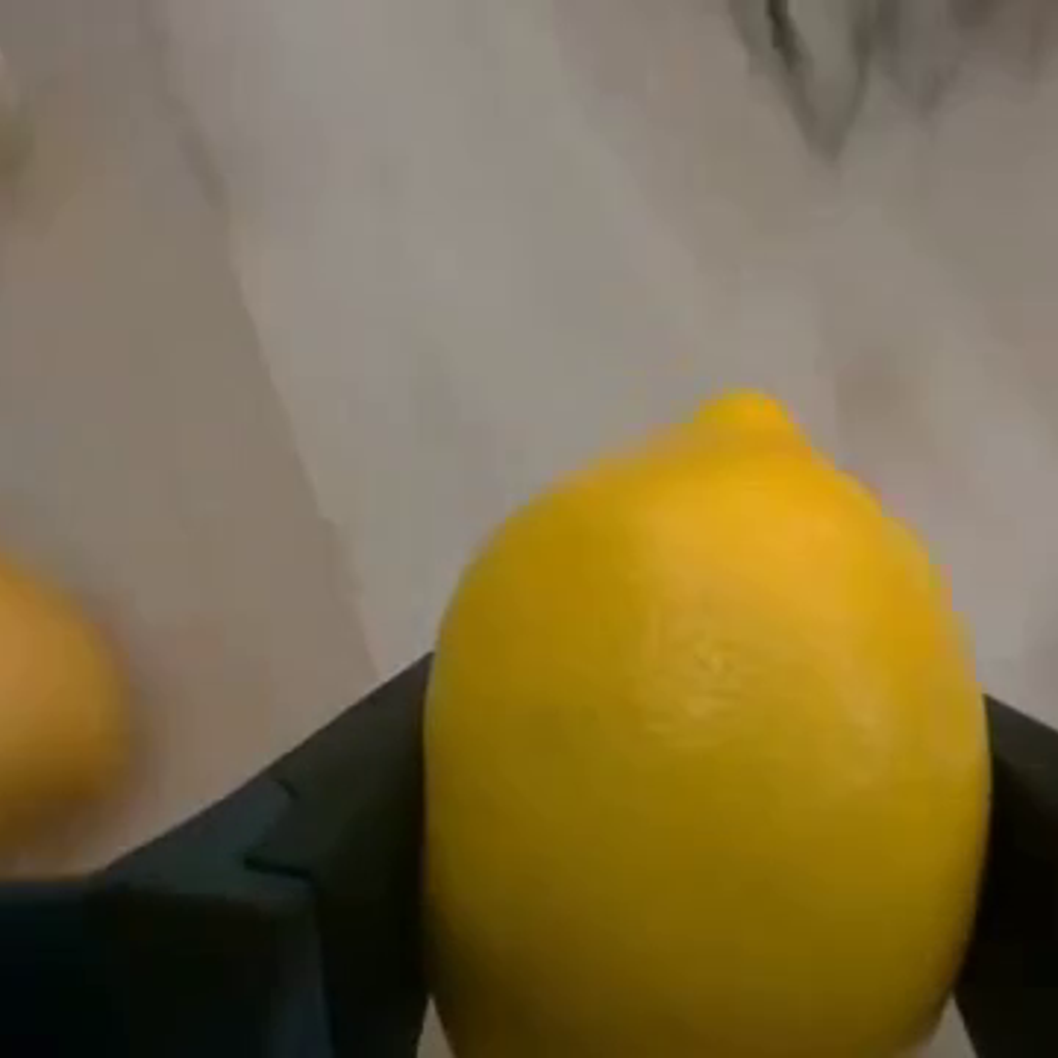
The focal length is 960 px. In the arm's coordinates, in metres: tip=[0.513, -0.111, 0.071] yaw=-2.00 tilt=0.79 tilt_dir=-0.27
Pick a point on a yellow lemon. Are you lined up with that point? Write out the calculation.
Yellow lemon: at (703, 739)
Going straight down, the gripper lands at: (697, 695)
Error right in the picture ≈ 0.003 m
Error up in the picture ≈ -0.013 m
Picture right, in the arm's axes = (cos(yaw), sin(yaw)) = (cos(-2.00), sin(-2.00)) = (-0.416, -0.909)
Picture up, in the arm's axes = (-sin(yaw), cos(yaw)) = (0.909, -0.416)
Move = error right * picture right + error up * picture up = 0.003 * (-0.416, -0.909) + (-0.013) * (0.909, -0.416) = (-0.013, 0.003) m
Goal = tip + move = (0.513, -0.111) + (-0.013, 0.003) = (0.500, -0.108) m
Distance to move = sqrt((-0.013)^2 + 0.003^2) = 0.013 m
Lined up (within 0.02 m)? 0.013 < 0.02, so yes
